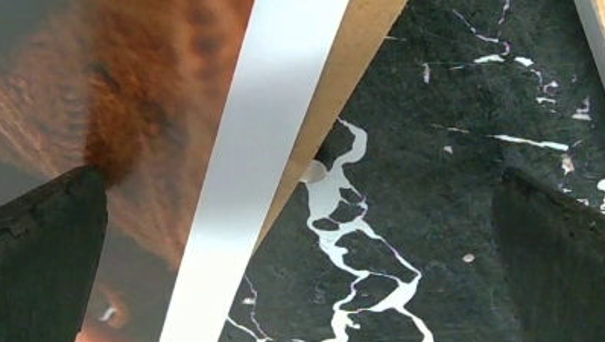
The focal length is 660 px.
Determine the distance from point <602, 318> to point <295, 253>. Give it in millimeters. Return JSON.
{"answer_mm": 89}

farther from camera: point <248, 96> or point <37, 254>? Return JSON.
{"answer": "point <248, 96>"}

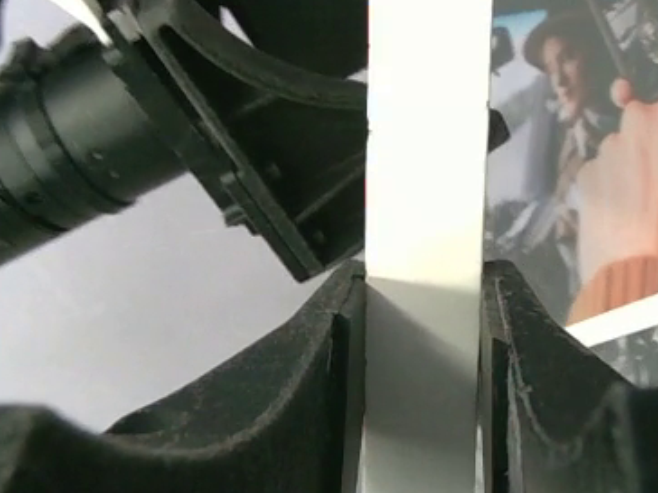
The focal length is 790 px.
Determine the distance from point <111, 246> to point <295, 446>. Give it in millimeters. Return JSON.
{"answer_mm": 560}

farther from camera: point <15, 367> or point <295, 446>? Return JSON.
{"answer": "point <15, 367>"}

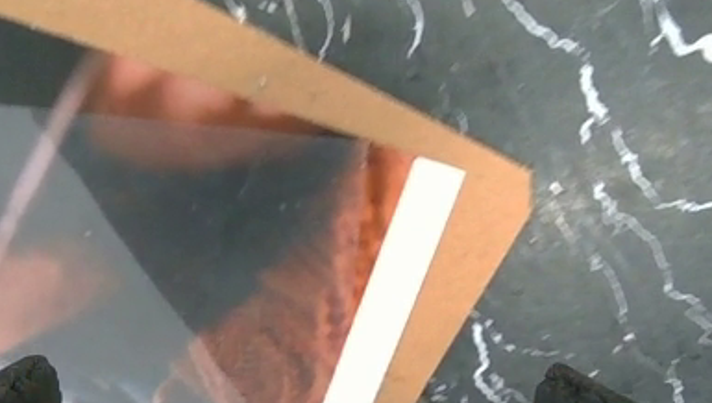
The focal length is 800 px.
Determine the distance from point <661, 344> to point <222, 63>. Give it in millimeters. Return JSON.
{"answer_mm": 172}

